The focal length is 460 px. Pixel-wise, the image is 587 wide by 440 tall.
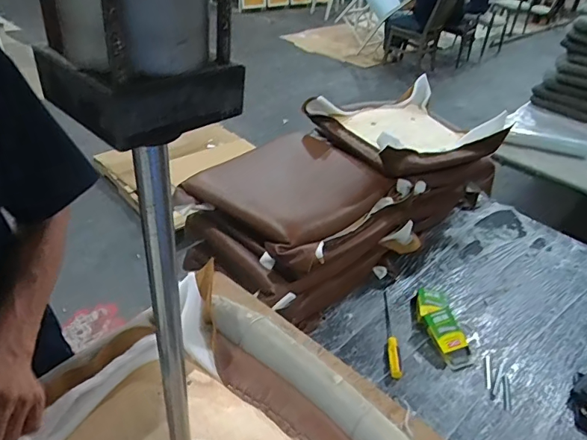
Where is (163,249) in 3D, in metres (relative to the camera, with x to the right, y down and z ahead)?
(-0.085, 0.019, 0.298)

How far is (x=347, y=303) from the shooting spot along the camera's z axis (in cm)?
131.7

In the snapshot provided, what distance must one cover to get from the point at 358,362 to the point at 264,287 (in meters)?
0.301

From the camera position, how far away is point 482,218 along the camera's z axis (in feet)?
5.527

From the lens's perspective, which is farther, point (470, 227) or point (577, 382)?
point (470, 227)

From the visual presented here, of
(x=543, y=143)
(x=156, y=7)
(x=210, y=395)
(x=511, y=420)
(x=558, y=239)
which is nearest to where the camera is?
(x=156, y=7)

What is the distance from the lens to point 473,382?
1.116 metres

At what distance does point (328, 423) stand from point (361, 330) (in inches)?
23.03

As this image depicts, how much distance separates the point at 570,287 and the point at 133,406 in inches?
52.43

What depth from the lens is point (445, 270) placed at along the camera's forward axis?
57.18 inches

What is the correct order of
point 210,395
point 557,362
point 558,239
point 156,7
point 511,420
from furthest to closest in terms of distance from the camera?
point 558,239 > point 557,362 > point 511,420 > point 210,395 > point 156,7

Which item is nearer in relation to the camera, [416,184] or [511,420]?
[511,420]

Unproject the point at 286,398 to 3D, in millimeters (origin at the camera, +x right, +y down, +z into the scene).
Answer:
(-11, 269, 689)

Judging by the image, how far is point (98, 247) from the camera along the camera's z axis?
2159 millimetres

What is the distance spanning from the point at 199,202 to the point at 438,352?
744 mm

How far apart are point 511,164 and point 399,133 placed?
1312 mm

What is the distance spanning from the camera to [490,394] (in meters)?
1.103

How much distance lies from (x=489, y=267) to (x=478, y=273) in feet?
0.194

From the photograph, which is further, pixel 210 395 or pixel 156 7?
pixel 210 395

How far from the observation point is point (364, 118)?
1.515m

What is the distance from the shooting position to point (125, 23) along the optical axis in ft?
0.626

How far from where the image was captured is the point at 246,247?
1.199 m

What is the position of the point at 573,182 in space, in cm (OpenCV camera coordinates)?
(142.9, -19.3, 234.4)
